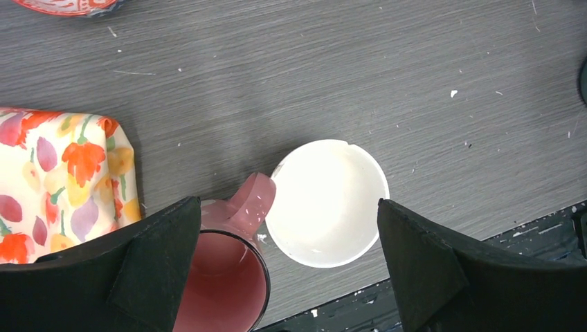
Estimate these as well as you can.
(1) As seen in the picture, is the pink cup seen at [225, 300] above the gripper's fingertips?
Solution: no
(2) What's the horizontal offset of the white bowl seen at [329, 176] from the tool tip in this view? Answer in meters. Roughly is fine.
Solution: right: 0.04
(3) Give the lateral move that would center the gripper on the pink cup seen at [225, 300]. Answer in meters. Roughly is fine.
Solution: left: 0.05
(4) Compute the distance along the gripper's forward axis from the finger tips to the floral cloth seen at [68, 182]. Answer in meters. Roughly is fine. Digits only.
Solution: 0.06
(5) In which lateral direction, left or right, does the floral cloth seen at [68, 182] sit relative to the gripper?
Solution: left
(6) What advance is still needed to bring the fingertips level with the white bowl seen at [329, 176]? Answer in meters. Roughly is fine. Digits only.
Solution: 0.11
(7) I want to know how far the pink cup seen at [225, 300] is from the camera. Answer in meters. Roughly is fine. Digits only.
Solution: 0.24
